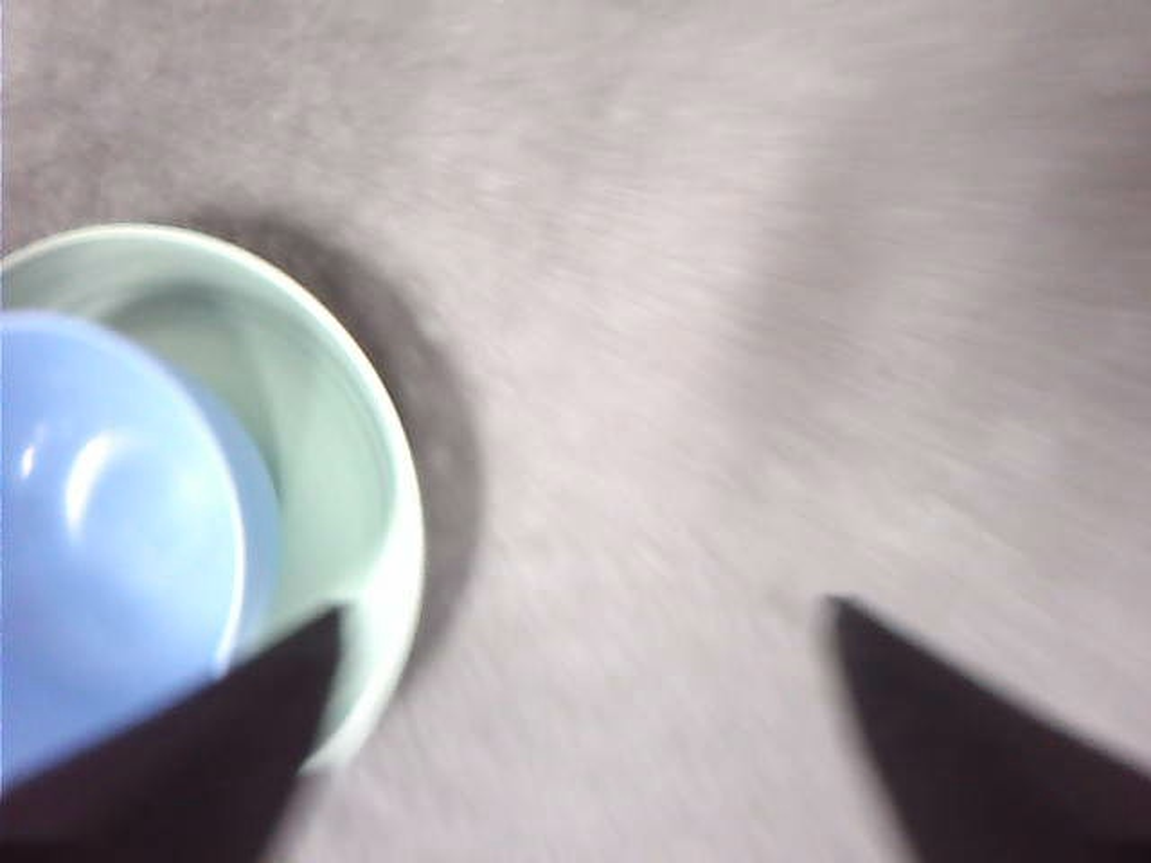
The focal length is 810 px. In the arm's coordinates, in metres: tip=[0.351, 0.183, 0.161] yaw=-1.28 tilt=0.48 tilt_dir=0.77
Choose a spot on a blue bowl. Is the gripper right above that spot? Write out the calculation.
Blue bowl: at (141, 531)
Going straight down, the gripper lands at: (690, 546)
Error right in the image ≈ -0.184 m
Error up in the image ≈ 0.000 m
Image right, in the arm's axes = (cos(yaw), sin(yaw)) = (cos(-1.28), sin(-1.28)) = (0.287, -0.958)
Image up, in the arm's axes = (-sin(yaw), cos(yaw)) = (0.958, 0.287)
Move = error right · image right + error up · image up = -0.184 · (0.287, -0.958) + 0.000 · (0.958, 0.287) = (-0.053, 0.176) m
New position = tip + move = (0.351, 0.183) + (-0.053, 0.176) = (0.298, 0.359) m
Distance to move = √((-0.053)² + 0.176²) = 0.184 m
Lined up (within 0.02 m)? 0.184 ≥ 0.02, so no
